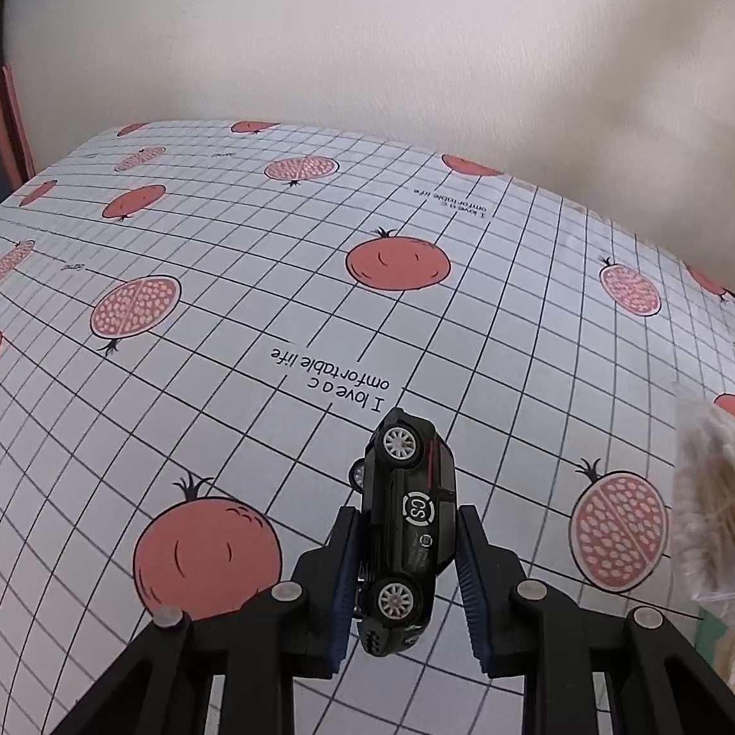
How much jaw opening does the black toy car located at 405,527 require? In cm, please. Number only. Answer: 3
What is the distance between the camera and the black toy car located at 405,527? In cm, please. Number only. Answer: 10
